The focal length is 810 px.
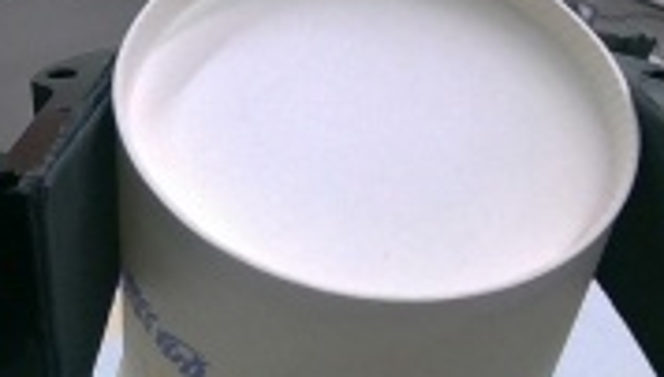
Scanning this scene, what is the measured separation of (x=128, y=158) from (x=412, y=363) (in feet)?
0.114

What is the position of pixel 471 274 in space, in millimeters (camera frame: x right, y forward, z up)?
(13, 81, -8)

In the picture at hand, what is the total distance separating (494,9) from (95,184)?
58mm

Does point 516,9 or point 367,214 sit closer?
point 367,214

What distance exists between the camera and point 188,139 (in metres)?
0.088

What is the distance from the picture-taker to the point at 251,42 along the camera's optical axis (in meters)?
0.098

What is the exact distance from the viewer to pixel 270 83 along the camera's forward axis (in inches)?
3.70

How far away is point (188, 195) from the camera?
83 mm

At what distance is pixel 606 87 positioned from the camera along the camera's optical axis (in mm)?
96

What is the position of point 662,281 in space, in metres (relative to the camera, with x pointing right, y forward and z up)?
(0.035, 0.091, -0.010)

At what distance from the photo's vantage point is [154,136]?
87mm

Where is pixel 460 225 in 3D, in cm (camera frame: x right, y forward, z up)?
(1.3, 8.4, -0.4)

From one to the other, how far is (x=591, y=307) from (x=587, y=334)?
0.023 m

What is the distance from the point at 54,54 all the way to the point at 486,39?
1.988m

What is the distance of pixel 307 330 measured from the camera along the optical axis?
0.078 meters

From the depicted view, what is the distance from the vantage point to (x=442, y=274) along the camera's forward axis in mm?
81

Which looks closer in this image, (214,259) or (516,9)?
(214,259)

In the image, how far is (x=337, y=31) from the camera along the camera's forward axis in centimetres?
10.2

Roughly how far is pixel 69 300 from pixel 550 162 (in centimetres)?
5.3
